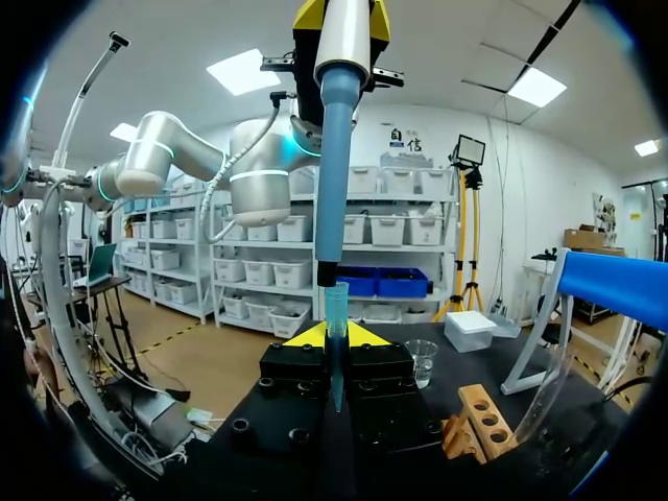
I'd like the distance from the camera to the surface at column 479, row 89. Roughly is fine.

1.6 metres

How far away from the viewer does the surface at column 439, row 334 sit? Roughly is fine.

0.6 metres

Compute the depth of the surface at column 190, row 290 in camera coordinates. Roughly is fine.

2.4 metres

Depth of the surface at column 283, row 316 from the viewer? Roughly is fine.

1.8 metres

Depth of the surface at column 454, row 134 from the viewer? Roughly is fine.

2.1 metres

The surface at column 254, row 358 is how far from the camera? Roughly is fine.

1.6 metres

